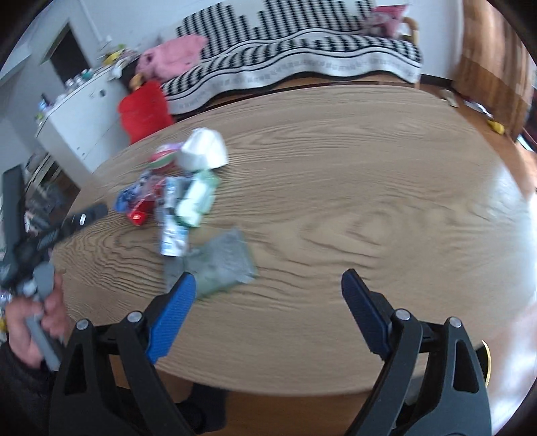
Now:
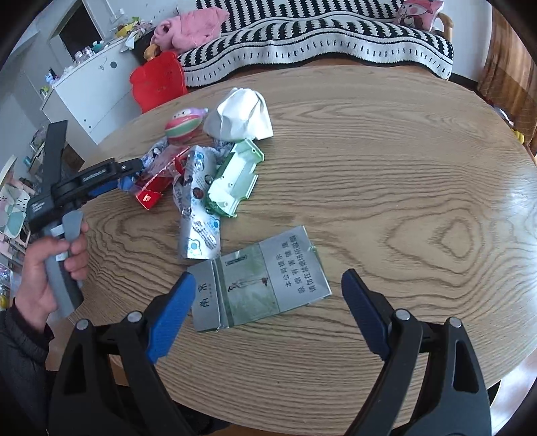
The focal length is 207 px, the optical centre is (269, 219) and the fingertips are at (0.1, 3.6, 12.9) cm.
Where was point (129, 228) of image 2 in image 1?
[123, 242]
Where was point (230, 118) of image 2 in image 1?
[191, 154]
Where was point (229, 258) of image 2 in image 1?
[191, 255]
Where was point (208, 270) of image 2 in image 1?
[178, 263]
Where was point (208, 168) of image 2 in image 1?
[179, 192]
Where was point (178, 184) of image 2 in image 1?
[158, 205]
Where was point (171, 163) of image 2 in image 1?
[153, 190]
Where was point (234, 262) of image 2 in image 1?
[194, 257]
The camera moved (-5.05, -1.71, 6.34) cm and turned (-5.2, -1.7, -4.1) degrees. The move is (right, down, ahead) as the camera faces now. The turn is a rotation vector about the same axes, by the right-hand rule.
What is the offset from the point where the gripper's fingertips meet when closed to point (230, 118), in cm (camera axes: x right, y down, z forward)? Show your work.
In image 1: (191, 154)
Lens distortion: too large to triangulate
Depth by eye ~ 18.9 cm
Right of the camera ~ -4.0 cm
Down from the camera ~ -10.4 cm
From the fingertips = (right, down, depth) - fingertips = (-4.0, -10.4, 18.9) - (0.1, 3.6, 12.9) = (-4.1, -14.0, 6.0) cm
If I closed now, would that point be between the fingertips? no
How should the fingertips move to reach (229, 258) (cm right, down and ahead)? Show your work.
In image 1: (191, 255)
Lens distortion: too large to triangulate
Depth by eye ~ 15.5 cm
Right of the camera = (x - centre x) * depth / focal length = (229 - 269) * 15.5 / 207 = -3.0 cm
Down from the camera = (y - centre y) * depth / focal length = (258 - 219) * 15.5 / 207 = 2.9 cm
From the fingertips = (right, down, depth) - fingertips = (-3.0, 2.9, 15.5) - (0.1, 3.6, 12.9) = (-3.1, -0.7, 2.6) cm
If I closed now, would that point be between the fingertips? no
